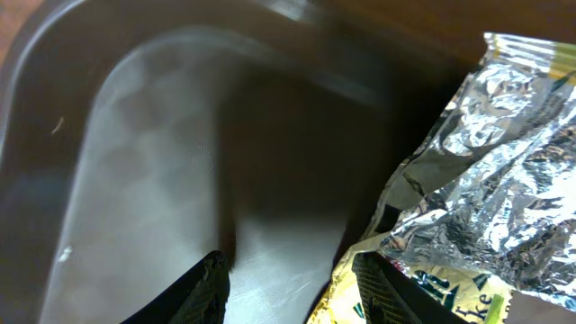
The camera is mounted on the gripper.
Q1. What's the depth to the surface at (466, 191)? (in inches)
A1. 3.1 in

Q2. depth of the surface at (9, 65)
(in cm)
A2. 7.9 cm

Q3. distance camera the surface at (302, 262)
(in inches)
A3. 4.0 in

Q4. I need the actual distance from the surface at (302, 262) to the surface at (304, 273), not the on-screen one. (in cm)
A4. 0.4 cm

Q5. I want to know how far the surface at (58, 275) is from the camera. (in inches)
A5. 3.9 in

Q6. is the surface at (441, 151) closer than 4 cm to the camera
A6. No

